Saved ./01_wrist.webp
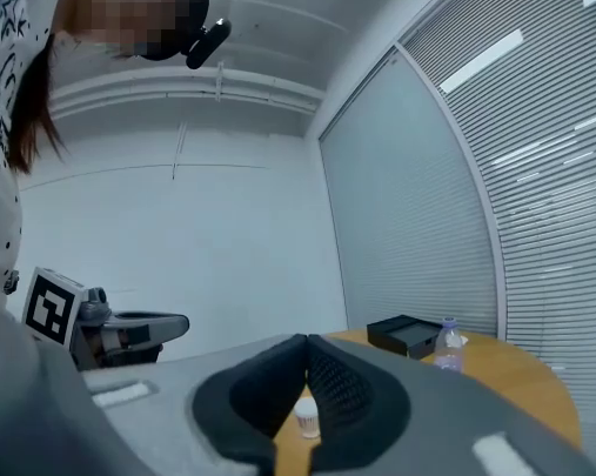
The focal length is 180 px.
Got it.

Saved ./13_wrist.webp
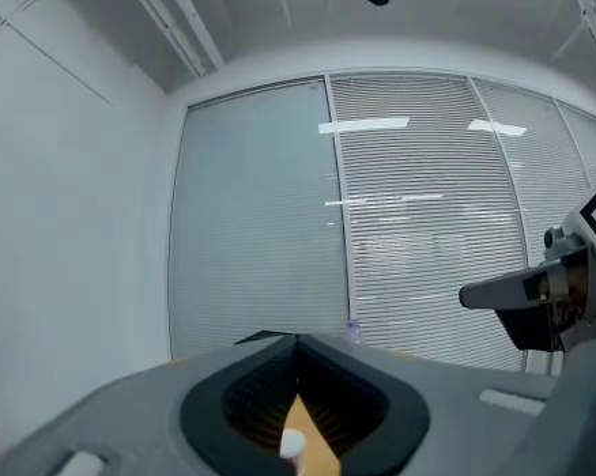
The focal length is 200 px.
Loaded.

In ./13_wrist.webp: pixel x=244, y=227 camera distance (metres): 1.1
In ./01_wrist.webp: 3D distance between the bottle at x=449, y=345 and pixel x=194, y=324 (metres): 1.5
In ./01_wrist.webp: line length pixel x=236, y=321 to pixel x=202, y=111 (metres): 2.2
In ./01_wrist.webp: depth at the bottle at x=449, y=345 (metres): 0.3
